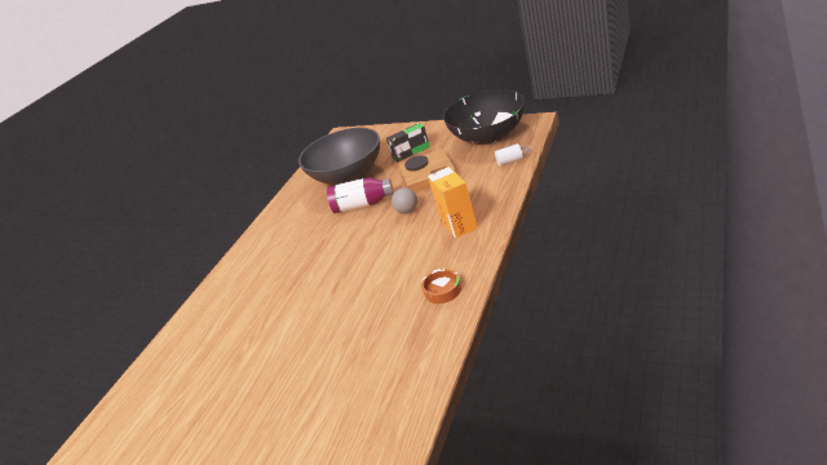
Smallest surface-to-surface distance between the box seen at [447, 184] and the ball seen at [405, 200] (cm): 5
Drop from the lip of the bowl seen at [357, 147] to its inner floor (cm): 6
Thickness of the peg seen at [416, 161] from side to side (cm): 5
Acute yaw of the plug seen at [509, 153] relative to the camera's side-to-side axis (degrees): 11
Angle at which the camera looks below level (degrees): 34
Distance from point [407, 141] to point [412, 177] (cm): 12
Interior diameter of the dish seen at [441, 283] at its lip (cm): 5
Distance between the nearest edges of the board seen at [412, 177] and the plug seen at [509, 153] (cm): 8
